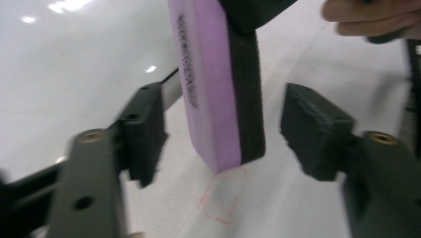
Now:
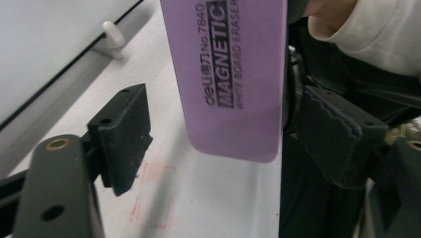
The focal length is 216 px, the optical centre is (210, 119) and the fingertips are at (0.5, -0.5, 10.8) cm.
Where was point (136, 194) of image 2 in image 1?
[207, 187]
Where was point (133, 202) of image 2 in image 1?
[203, 192]
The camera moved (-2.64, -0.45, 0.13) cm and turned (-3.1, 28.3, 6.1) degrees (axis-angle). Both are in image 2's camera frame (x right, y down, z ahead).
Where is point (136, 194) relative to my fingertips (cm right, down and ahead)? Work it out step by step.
Same point in image 1: (207, 187)
Lens distortion: small
With the camera's turn undone = (207, 187) rotated by (3.1, -28.3, -6.1) degrees = (99, 188)
Shift in x = 99 - 136 = -37 px
Pixels from centre = 99 - 210 = -111 px
Depth = (focal length * move right - pixels from centre * move ahead) / shift = (216 * (-2.64) - (-111) * 0.13) / (-37) = (-570.24 - (-14.43)) / (-37) = -555.81 / (-37) = 15.0 cm
Right of the camera = (x - centre x) * depth / focal length = (136 - 210) * 15.0 / 216 = -5.1 cm
Down from the camera = (y - centre y) * depth / focal length = (194 - 119) * 15.0 / 216 = 5.2 cm
Offset = (right, down, depth) - fingertips = (-5.1, 5.2, 15.0) - (0.5, -0.5, 10.8) = (-5.6, 5.7, 4.2) cm
Between the fingers? no
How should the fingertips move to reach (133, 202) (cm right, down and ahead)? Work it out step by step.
Same point in image 1: (203, 192)
Lens distortion: small
With the camera's turn undone = (203, 192) rotated by (3.1, -28.3, -6.1) degrees = (95, 195)
Shift in x = 95 - 133 = -38 px
Pixels from centre = 95 - 210 = -115 px
Depth = (focal length * move right - pixels from centre * move ahead) / shift = (216 * (-2.64) - (-115) * 0.13) / (-38) = (-570.24 - (-14.95)) / (-38) = -555.29 / (-38) = 14.6 cm
Right of the camera = (x - centre x) * depth / focal length = (133 - 210) * 14.6 / 216 = -5.2 cm
Down from the camera = (y - centre y) * depth / focal length = (202 - 119) * 14.6 / 216 = 5.6 cm
Offset = (right, down, depth) - fingertips = (-5.2, 5.6, 14.6) - (0.5, -0.5, 10.8) = (-5.7, 6.1, 3.8) cm
Between the fingers? no
